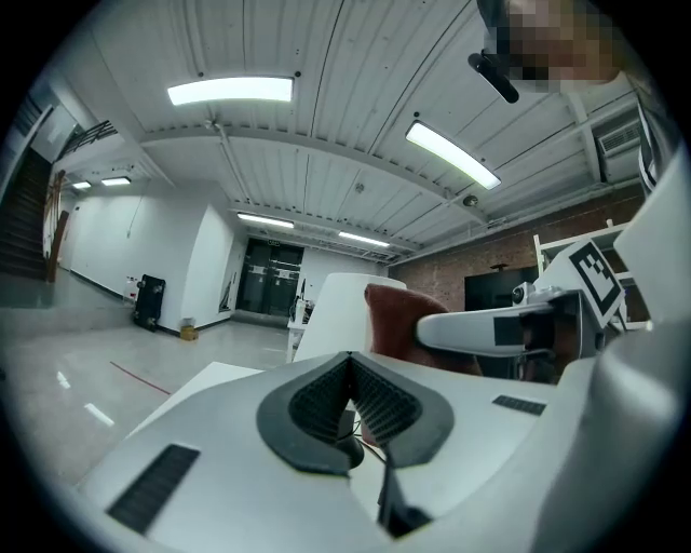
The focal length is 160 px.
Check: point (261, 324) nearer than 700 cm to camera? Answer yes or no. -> yes
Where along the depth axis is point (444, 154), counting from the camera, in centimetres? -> ~118.4 cm
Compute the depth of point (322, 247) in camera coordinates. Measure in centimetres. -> ~459.0 cm
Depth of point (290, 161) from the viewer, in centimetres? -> ~200.7 cm
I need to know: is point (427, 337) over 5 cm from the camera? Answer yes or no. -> yes
